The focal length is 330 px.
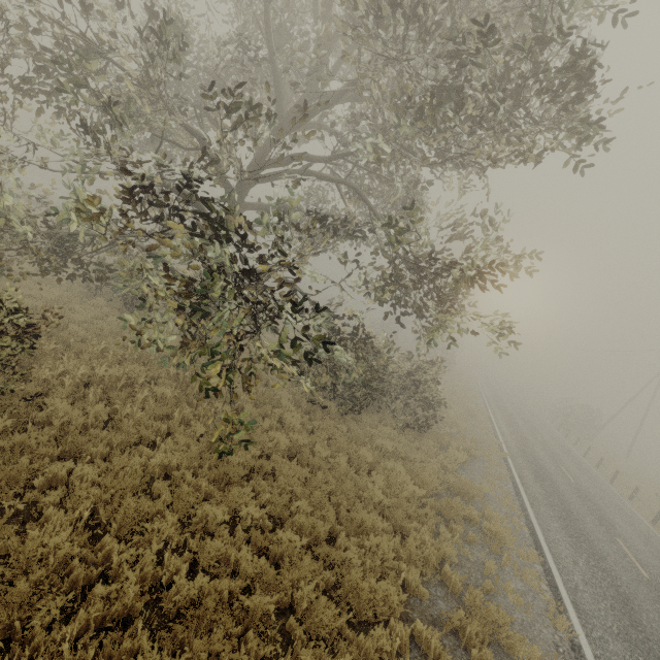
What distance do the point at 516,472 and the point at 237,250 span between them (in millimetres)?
16453

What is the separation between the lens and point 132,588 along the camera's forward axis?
4.30 m

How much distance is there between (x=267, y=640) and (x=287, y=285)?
5443mm

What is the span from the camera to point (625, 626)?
26.3ft

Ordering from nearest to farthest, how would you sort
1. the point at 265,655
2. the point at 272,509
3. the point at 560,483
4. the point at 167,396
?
the point at 265,655, the point at 272,509, the point at 167,396, the point at 560,483

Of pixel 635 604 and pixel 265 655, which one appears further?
pixel 635 604

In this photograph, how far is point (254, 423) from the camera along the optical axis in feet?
19.5

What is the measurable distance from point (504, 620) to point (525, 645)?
1.22 metres

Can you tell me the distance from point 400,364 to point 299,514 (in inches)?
354

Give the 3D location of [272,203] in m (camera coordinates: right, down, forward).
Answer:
(-1.01, -2.23, 5.84)

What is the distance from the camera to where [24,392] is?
6.84m

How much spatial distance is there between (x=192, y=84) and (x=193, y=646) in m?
14.9

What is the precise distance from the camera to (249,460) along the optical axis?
25.5 feet

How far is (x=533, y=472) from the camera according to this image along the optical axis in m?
16.5

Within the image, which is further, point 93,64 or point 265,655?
point 93,64

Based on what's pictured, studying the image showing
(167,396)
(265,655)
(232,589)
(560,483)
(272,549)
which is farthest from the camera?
(560,483)

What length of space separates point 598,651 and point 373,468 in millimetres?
6083

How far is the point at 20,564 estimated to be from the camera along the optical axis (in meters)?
4.18

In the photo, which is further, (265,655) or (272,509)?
(272,509)

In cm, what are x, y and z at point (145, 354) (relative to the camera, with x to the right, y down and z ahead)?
(-587, 77, 1052)

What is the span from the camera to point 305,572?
565 centimetres

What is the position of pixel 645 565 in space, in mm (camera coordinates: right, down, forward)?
(11128, 8323, 11656)
